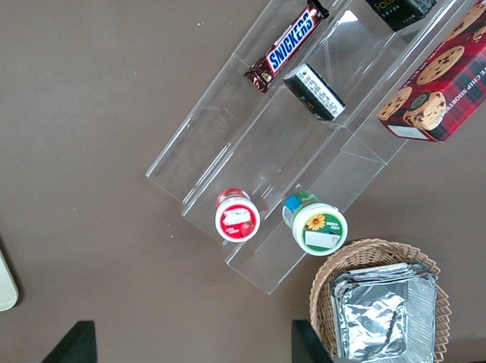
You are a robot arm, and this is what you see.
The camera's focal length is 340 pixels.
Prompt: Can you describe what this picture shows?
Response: A clear plastic organizer holds packaged snacks and two small round tubs, with a cookie box on one side and a woven basket containing a silver package near it.

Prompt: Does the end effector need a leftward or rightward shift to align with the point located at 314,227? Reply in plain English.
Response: Easy: right.

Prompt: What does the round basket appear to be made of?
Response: Woven wicker or a similar material

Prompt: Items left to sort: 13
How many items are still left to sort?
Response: There are 13 items left to sort.

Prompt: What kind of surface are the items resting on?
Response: They are on a plain, smooth brownish-grey surface.

